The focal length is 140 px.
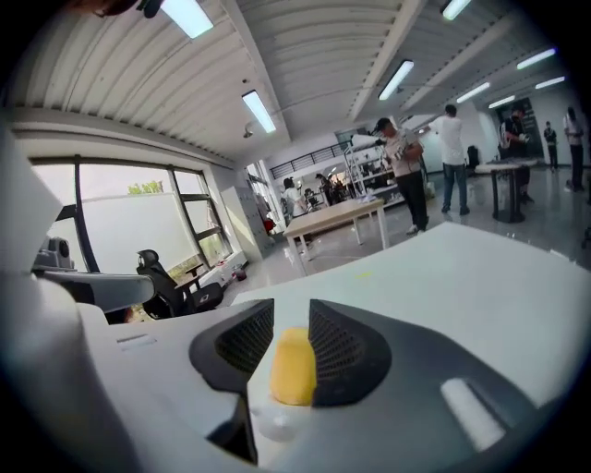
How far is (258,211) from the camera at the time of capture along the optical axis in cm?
330.3

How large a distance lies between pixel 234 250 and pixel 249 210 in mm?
952

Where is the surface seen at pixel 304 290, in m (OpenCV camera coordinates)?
(0.025, 0.151, 0.348)

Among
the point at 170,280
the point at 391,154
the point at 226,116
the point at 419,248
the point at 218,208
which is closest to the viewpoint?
the point at 419,248

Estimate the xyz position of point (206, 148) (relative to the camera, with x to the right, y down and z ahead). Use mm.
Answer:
(-1741, -1668, 2240)

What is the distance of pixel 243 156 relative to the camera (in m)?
3.276

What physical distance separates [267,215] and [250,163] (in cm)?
149.0

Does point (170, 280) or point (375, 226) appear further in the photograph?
point (375, 226)

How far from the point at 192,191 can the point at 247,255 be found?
5.630ft

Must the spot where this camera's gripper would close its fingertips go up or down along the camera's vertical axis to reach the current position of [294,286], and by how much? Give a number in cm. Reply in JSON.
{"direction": "down", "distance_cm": 9.9}

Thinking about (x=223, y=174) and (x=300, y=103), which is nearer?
(x=300, y=103)

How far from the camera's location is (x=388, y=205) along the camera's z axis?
2.912 meters

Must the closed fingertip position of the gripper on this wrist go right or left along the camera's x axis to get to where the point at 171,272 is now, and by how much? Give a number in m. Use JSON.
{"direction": "left", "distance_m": 1.770}

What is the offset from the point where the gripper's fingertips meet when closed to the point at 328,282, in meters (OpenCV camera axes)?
(0.094, 0.075, 0.238)

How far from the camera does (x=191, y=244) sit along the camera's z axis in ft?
6.789

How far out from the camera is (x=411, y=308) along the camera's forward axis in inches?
6.94

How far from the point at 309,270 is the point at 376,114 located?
156.51 inches

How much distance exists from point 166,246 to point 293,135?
3.541 m

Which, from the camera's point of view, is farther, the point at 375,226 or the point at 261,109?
the point at 375,226

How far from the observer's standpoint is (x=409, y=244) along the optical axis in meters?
0.331

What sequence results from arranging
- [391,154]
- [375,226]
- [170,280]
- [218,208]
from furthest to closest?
[218,208] → [375,226] → [391,154] → [170,280]

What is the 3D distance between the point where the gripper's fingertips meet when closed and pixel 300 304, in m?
0.223

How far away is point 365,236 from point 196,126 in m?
3.172

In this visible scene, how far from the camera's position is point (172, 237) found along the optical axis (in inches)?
68.47

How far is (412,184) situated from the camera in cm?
127.8

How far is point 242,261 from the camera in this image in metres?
2.662

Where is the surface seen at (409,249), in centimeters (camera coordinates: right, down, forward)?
(30.8, 4.6, 31.1)
